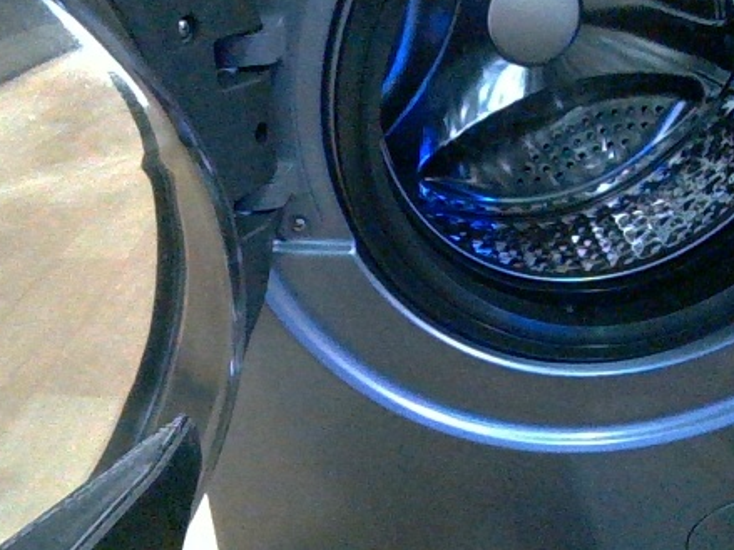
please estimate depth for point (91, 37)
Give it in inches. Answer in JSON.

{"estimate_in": 7.5}

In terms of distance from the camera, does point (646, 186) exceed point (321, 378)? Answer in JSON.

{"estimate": true}

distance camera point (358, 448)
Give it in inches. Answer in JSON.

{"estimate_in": 21.6}

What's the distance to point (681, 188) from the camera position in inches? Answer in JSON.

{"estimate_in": 31.0}

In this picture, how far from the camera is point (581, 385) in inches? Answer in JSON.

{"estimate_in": 19.7}

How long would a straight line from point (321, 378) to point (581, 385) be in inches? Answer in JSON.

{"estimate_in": 7.8}

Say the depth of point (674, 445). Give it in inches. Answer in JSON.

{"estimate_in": 20.7}

